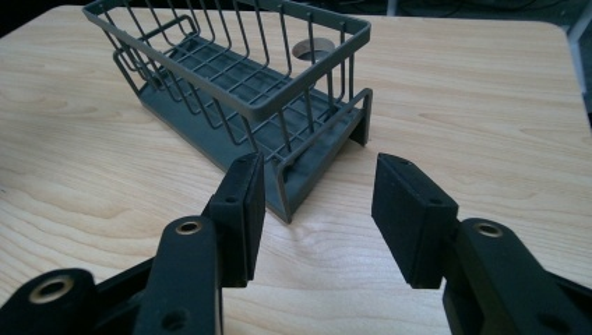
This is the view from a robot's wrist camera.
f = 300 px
Pixel column 34, row 237 is at a depth of 9.4 inches.
The scene depth at pixel column 309, row 296 is 7.2 inches.
Seen from the camera, of pixel column 561, row 242 and pixel column 59, row 247 the further one is pixel column 59, row 247.
Pixel column 23, row 113 is at a depth of 14.0 inches.
Going straight from pixel column 59, row 247 to pixel column 34, row 237 covers 1.1 inches.
The camera sees pixel column 582, row 235 at a depth of 7.2 inches.
Pixel column 178, row 231 is at a depth of 2.7 inches.
